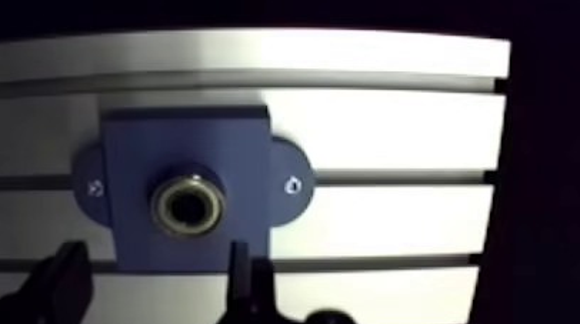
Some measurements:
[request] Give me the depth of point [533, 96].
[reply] 47.7 inches
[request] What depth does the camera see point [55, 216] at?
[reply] 10.6 inches
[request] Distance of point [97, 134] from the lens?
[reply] 10.1 inches
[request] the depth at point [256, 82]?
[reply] 10.3 inches
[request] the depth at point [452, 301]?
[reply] 12.1 inches
